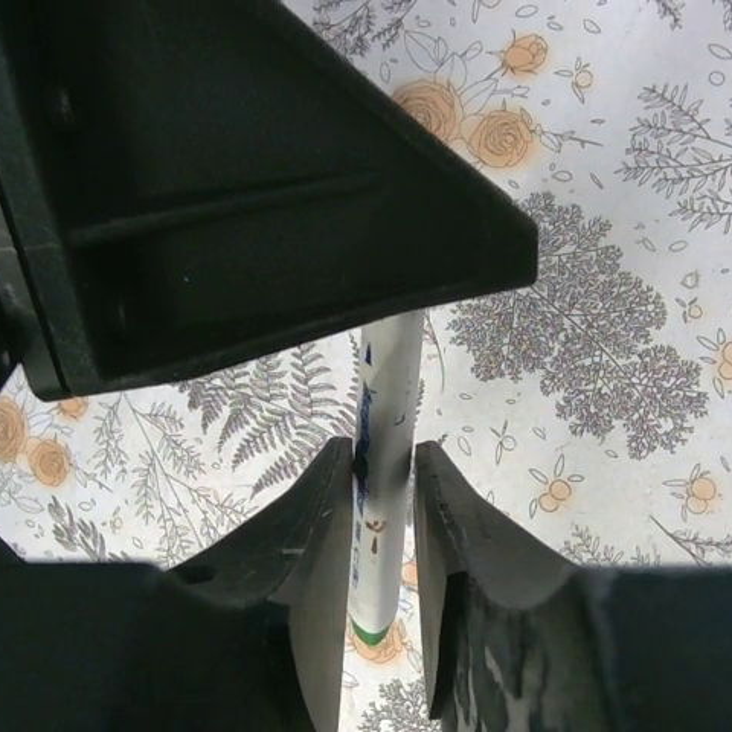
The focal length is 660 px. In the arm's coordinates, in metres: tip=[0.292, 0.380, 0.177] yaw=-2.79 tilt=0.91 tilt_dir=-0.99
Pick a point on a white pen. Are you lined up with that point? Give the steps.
White pen: pixel (388, 336)
Going straight down, the gripper lands at: (384, 454)
Gap right in the picture: about 0.008 m
Gap up in the picture: about 0.026 m
Picture right, in the arm's axes = (cos(yaw), sin(yaw)) = (cos(-2.79), sin(-2.79)) = (-0.939, -0.344)
Picture up, in the arm's axes = (-sin(yaw), cos(yaw)) = (0.344, -0.939)
Move = gap right * picture right + gap up * picture up = 0.008 * (-0.939, -0.344) + 0.026 * (0.344, -0.939) = (0.001, -0.027) m
Goal = tip + move = (0.292, 0.380) + (0.001, -0.027) = (0.293, 0.353) m
Distance to move = sqrt(0.001^2 + (-0.027)^2) = 0.027 m
Lined up (within 0.02 m)? 0.027 >= 0.02, so no
